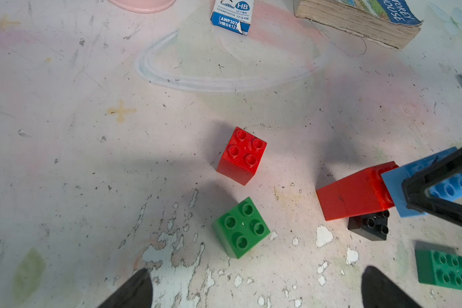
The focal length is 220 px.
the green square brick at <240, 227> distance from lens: 17.0 centimetres
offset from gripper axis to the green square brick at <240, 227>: left by 1.2 centimetres / down by 4.2 centimetres
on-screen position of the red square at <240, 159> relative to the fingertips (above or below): above
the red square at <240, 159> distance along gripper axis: 10.2 centimetres
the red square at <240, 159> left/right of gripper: left
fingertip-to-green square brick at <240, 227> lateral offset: left by 1.2 centimetres
